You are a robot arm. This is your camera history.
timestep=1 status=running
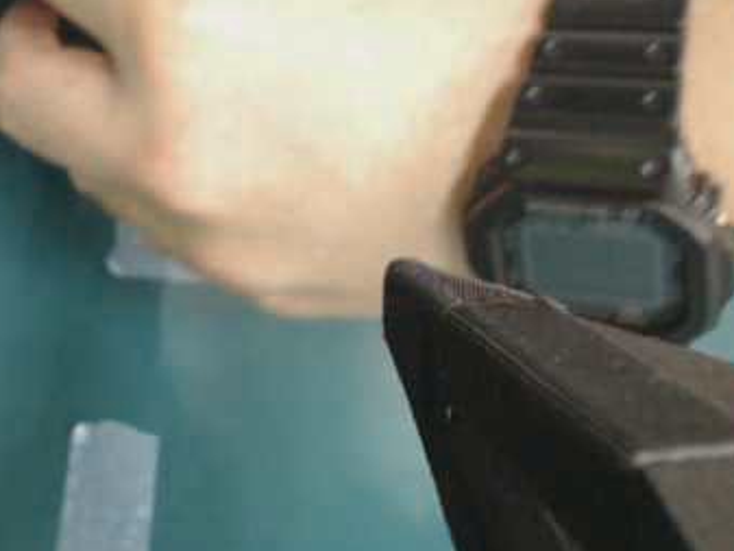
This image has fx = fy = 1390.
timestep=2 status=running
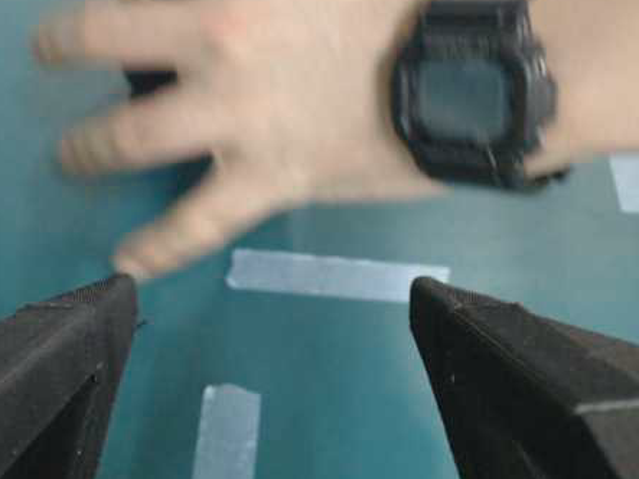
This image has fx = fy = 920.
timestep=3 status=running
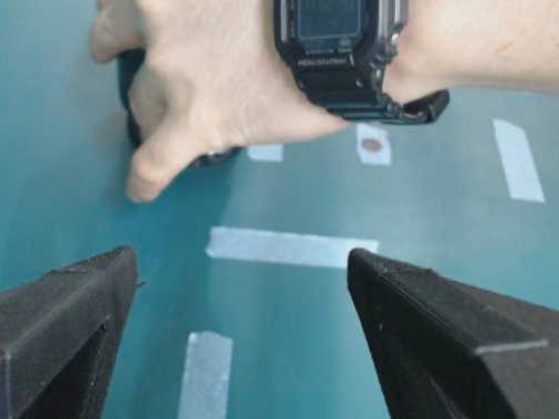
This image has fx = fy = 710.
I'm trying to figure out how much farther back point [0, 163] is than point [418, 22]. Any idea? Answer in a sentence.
The distance from the camera to point [0, 163] minus the distance to point [418, 22] comes out to 12.7 centimeters.
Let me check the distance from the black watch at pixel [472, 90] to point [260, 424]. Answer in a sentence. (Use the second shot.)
The Euclidean distance from the black watch at pixel [472, 90] to point [260, 424] measures 12.7 centimeters.
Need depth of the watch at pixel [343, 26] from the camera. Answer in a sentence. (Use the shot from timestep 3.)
The depth of the watch at pixel [343, 26] is 21.6 centimeters.
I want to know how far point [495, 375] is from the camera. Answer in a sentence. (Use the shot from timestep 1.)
From the lens, point [495, 375] is about 11.5 centimeters away.
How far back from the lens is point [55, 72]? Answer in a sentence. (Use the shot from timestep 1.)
The range from the camera to point [55, 72] is 25.5 centimeters.
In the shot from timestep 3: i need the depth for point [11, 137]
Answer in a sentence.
Point [11, 137] appears at a camera distance of 35.7 centimeters.
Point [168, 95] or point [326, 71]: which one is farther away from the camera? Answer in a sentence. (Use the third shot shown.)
Checking point [168, 95] against point [326, 71], the farther from the camera turns out to be point [168, 95].
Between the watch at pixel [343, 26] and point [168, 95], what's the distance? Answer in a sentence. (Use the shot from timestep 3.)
The distance from the watch at pixel [343, 26] to point [168, 95] is 8.3 centimeters.
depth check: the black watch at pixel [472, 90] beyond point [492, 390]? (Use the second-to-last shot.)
yep
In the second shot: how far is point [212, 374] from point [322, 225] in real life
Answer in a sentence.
As the crow flies, point [322, 225] to point [212, 374] is 7.8 centimeters.
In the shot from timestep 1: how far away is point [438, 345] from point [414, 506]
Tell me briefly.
Straight-line distance, point [414, 506] to point [438, 345]: 16.5 centimeters.
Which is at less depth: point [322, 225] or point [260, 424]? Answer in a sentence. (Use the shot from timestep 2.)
When point [322, 225] and point [260, 424] are compared by distance to the camera, the closer is point [260, 424].
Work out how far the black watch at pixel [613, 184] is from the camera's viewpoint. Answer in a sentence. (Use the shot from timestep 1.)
The camera sees the black watch at pixel [613, 184] at a depth of 19.9 centimeters.
